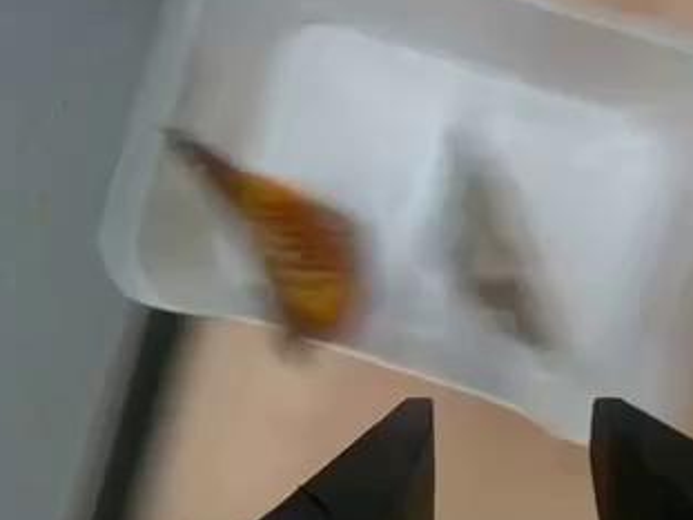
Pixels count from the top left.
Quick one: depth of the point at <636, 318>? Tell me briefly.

Roughly 30.0 cm from the viewpoint.

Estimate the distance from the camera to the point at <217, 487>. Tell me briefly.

The camera is 33.4 cm from the point at <217, 487>.

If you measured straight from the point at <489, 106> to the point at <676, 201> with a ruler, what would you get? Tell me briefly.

Roughly 9.1 cm in a straight line.

